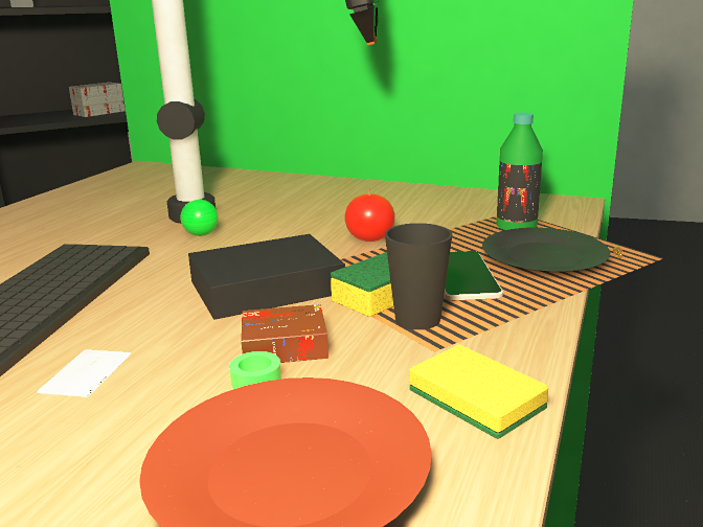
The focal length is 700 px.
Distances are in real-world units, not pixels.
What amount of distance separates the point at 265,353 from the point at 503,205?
20.97 inches

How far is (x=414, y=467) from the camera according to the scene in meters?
0.535

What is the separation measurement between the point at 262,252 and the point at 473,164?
0.559 meters

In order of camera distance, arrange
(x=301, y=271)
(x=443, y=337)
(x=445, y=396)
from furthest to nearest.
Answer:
(x=301, y=271) > (x=443, y=337) > (x=445, y=396)

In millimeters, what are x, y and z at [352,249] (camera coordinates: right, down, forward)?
(1, -21, 1037)

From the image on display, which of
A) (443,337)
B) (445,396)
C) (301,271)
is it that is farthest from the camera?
(301,271)

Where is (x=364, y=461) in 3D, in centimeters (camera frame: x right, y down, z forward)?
(1.1, 16.0, 56.7)

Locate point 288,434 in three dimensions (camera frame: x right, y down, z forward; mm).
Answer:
(-54, 147, 606)

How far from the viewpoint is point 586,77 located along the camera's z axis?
46.80 inches

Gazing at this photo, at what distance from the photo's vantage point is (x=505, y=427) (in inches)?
23.38

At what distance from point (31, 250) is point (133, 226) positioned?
6.21 inches

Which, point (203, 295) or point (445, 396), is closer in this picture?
point (445, 396)

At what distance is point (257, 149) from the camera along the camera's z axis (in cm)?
148.1

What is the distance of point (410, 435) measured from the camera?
57.4cm

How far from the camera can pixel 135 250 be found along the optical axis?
1013 mm

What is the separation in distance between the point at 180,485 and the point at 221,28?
1.092 metres

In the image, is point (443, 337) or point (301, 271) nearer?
point (443, 337)

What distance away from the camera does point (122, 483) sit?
56.1 centimetres

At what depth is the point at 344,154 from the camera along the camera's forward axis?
1.411 meters

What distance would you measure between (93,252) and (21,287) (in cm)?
12.8

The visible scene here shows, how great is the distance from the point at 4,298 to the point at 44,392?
229mm

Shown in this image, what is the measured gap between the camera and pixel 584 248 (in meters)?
0.990
